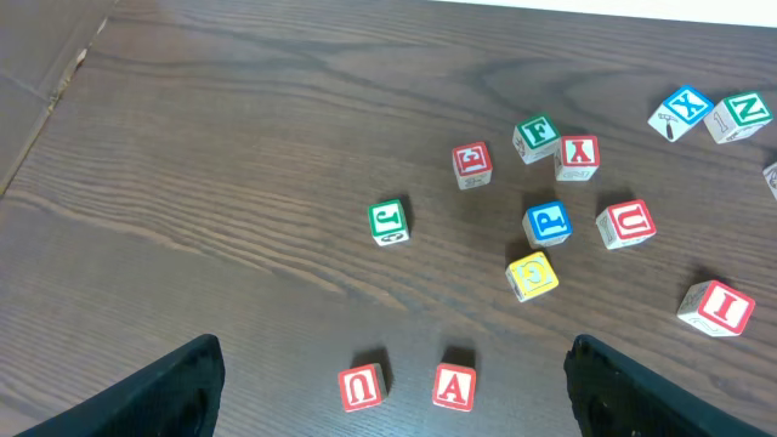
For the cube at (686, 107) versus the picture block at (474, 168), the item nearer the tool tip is the picture block.
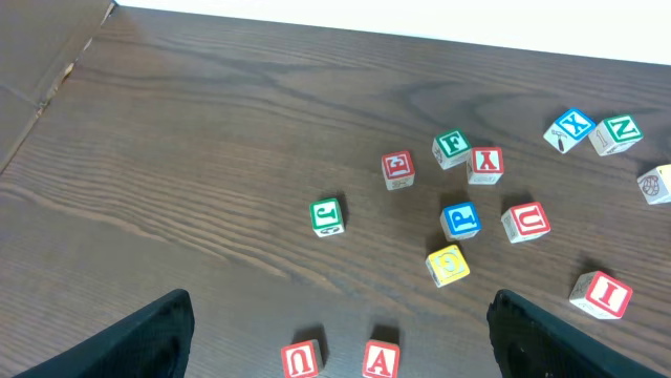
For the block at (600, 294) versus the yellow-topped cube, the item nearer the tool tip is the yellow-topped cube.
